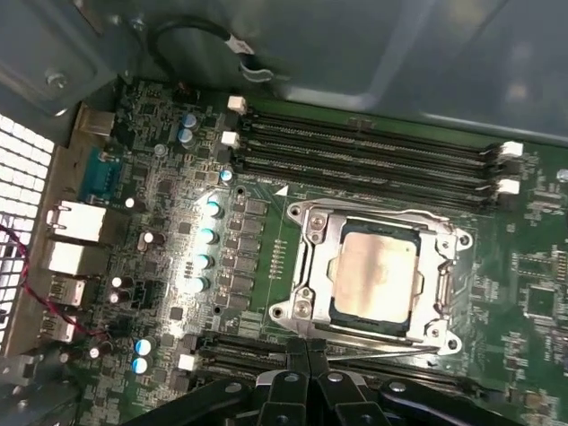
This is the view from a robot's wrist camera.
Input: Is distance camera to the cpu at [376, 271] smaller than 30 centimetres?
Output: Yes
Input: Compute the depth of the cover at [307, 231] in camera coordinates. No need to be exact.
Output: 19 centimetres
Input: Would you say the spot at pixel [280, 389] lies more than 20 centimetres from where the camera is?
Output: No
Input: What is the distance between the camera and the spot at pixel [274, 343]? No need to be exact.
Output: 19 centimetres
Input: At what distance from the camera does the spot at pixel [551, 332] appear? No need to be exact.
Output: 19 centimetres
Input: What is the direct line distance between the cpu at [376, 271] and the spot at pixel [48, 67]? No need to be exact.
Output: 17 centimetres
